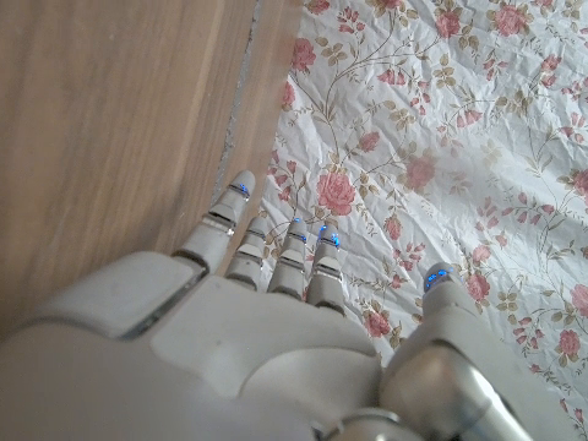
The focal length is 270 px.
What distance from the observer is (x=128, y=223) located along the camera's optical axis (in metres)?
0.149

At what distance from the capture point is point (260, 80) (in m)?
0.349

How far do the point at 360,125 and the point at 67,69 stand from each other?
50.9cm

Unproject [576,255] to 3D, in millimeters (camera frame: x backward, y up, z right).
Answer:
(-522, -66, 583)

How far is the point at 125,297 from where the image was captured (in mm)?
65

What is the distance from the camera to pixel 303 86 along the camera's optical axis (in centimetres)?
55.9

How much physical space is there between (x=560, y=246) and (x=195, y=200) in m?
0.697

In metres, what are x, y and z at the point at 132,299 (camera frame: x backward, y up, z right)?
(-0.065, -0.017, -0.037)

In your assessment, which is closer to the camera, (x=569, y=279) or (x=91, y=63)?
(x=91, y=63)

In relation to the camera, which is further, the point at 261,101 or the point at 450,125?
the point at 450,125

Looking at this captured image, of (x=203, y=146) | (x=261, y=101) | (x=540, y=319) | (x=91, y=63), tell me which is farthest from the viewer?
(x=540, y=319)

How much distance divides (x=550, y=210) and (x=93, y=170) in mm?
724

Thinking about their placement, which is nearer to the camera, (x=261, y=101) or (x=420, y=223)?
(x=261, y=101)

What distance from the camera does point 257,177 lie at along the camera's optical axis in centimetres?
44.9

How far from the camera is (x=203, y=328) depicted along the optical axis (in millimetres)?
62

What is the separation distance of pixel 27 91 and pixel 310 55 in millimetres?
551

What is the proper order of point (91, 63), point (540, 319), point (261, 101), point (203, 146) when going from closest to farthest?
point (91, 63) < point (203, 146) < point (261, 101) < point (540, 319)

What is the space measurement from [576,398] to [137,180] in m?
0.818

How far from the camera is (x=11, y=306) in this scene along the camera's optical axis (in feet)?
0.319

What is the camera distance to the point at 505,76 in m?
0.532

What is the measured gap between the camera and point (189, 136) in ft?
0.639

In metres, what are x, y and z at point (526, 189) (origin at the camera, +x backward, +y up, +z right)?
(-0.525, 0.059, 0.472)

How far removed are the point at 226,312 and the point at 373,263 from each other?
489 mm
